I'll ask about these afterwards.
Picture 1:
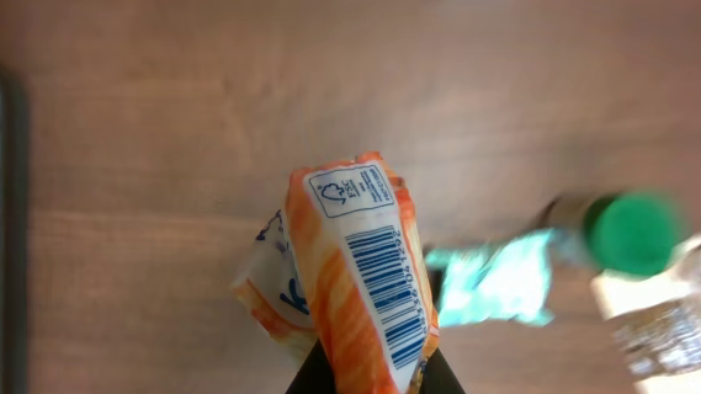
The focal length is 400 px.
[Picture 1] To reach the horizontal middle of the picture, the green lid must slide left.
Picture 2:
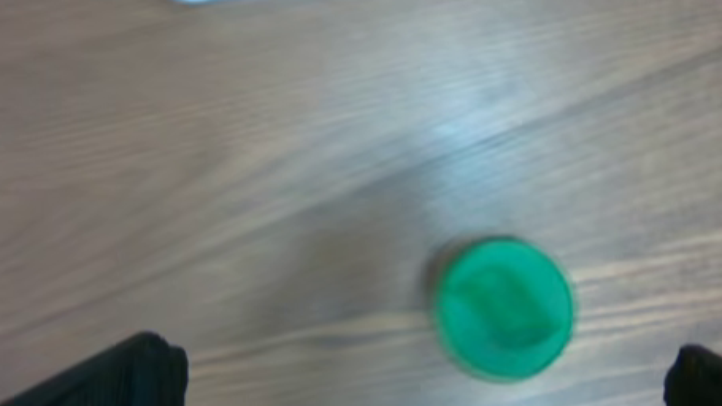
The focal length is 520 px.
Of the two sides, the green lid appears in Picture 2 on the right.
